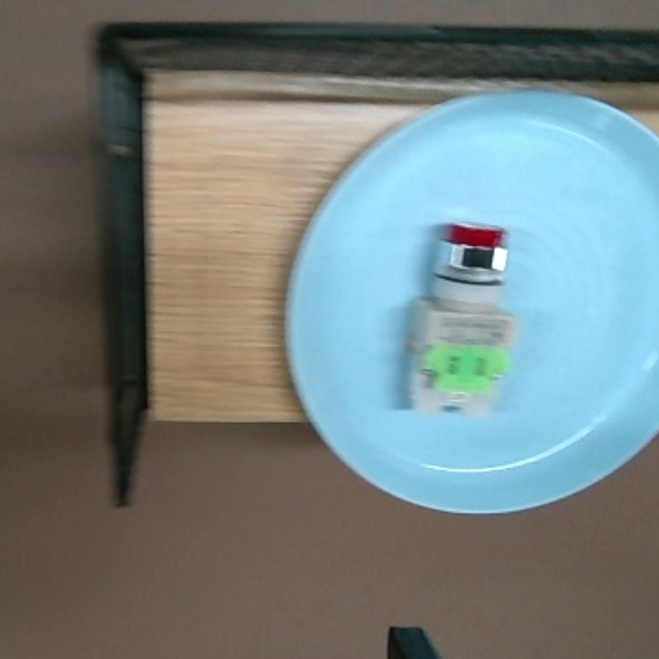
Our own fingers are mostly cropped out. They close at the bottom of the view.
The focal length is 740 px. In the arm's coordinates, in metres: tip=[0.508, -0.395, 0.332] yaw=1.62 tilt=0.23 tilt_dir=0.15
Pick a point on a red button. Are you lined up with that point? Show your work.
Red button: pixel (466, 341)
Going straight down, the gripper lands at: (188, 385)
Offset right in the picture ≈ 0.114 m
Offset up in the picture ≈ 0.026 m
Picture right, in the arm's axes = (cos(yaw), sin(yaw)) = (cos(1.62), sin(1.62)) = (-0.049, 0.999)
Picture up, in the arm's axes = (-sin(yaw), cos(yaw)) = (-0.999, -0.049)
Move = offset right * picture right + offset up * picture up = 0.114 * (-0.049, 0.999) + 0.026 * (-0.999, -0.049) = (-0.032, 0.113) m
Target = tip + move = (0.508, -0.395) + (-0.032, 0.113) = (0.476, -0.282) m
Length of the move = sqrt((-0.032)^2 + 0.113^2) = 0.117 m
Lined up (within 0.02 m)? 0.117 >= 0.02, so no
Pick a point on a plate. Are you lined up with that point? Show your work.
Plate: pixel (595, 400)
Going straight down, the gripper lands at: (188, 385)
Offset right in the picture ≈ 0.187 m
Offset up in the picture ≈ -0.011 m
Picture right, in the arm's axes = (cos(yaw), sin(yaw)) = (cos(1.62), sin(1.62)) = (-0.049, 0.999)
Picture up, in the arm's axes = (-sin(yaw), cos(yaw)) = (-0.999, -0.049)
Move = offset right * picture right + offset up * picture up = 0.187 * (-0.049, 0.999) + (-0.011) * (-0.999, -0.049) = (0.002, 0.187) m
Target = tip + move = (0.508, -0.395) + (0.002, 0.187) = (0.510, -0.208) m
Length of the move = sqrt(0.002^2 + 0.187^2) = 0.187 m
Lined up (within 0.02 m)? 0.187 >= 0.02, so no
